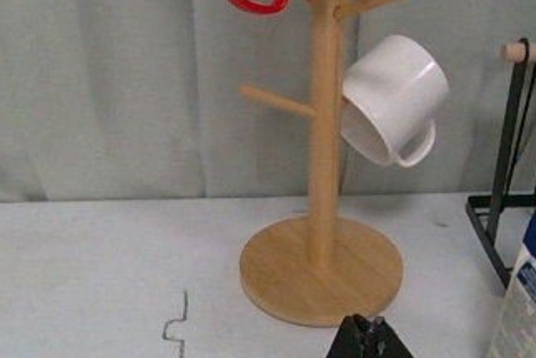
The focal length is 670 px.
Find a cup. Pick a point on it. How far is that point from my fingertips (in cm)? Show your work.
Where the fingertips would meet: pixel (349, 322), depth ≈ 10.2 cm
Cup: pixel (397, 87), depth ≈ 44.4 cm
Ahead = object depth - fingertip depth = 44.4 - 10.2 = 34.2 cm
Right of the fingertips ≈ 6.2 cm
Down from the fingertips ≈ -8.5 cm
Straight-line distance = √(ahead² + right² + down²) = √(34.2² + 6.2² + (-8.5)²) = 35.8 cm
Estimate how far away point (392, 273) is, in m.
0.505
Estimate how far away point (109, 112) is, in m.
0.538
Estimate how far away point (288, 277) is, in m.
0.498
